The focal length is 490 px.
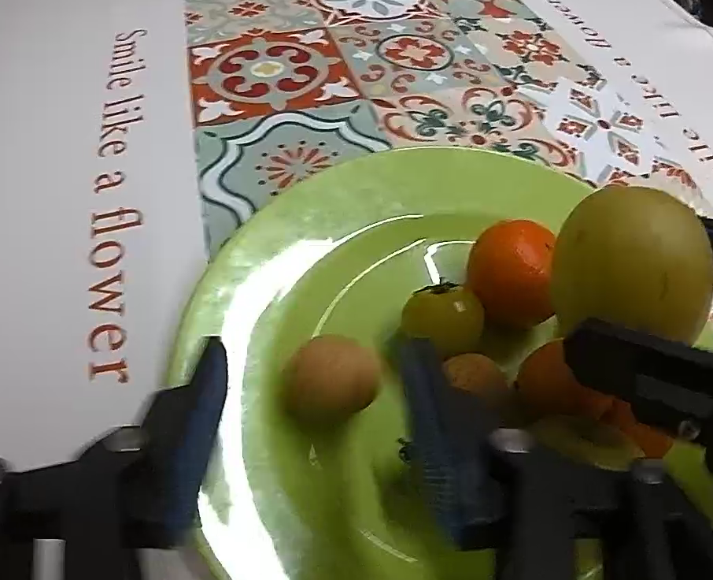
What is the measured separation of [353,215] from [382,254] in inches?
0.78

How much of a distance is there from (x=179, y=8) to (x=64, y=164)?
0.606ft

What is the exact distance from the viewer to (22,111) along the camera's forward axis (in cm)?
24.7

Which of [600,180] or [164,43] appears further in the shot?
[164,43]

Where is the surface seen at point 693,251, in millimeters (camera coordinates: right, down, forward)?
(83, -6, 97)

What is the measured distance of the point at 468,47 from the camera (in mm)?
306

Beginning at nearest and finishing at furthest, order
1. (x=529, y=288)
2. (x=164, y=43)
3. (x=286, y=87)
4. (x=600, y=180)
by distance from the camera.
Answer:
1. (x=529, y=288)
2. (x=600, y=180)
3. (x=286, y=87)
4. (x=164, y=43)

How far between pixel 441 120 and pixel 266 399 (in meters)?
0.183

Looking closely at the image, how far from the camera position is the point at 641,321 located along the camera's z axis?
103 millimetres

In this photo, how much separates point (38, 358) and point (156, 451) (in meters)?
0.127

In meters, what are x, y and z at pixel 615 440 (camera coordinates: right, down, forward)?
(0.075, 0.046, 0.122)

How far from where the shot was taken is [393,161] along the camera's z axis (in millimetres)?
208

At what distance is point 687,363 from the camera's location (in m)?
0.081

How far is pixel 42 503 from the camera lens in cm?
6.6

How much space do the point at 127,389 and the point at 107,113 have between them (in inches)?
6.86

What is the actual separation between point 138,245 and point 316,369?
0.359 feet

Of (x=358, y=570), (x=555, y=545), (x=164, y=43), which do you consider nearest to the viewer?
(x=555, y=545)

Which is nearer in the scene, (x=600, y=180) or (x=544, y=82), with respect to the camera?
(x=600, y=180)

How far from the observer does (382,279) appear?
19.2cm

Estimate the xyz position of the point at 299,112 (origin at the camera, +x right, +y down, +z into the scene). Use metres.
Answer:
(-0.031, -0.098, 0.254)

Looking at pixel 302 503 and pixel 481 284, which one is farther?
pixel 481 284

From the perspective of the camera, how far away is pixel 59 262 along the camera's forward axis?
19.2 centimetres

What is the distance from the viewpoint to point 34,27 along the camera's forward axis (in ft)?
1.012
